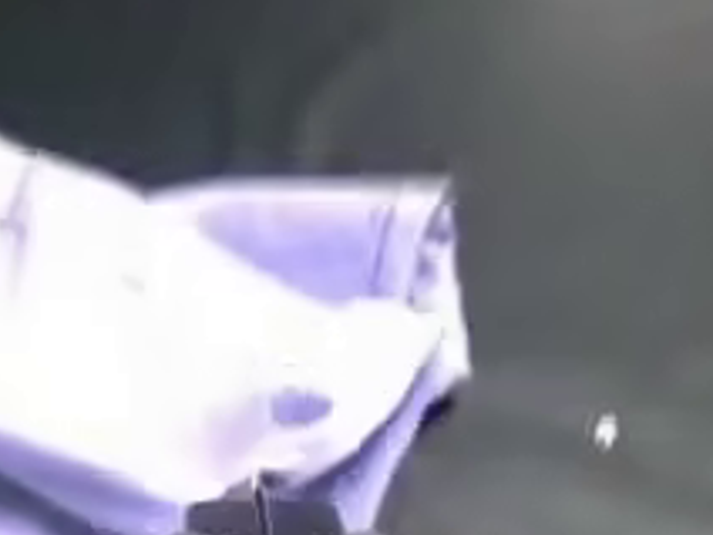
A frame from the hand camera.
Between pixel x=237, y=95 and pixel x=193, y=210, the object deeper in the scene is pixel x=237, y=95.
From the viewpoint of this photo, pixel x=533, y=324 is 0.308m away.
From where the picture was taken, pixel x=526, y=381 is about 0.295m away.
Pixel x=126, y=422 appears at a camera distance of 0.256m.
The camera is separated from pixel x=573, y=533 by 0.267m.
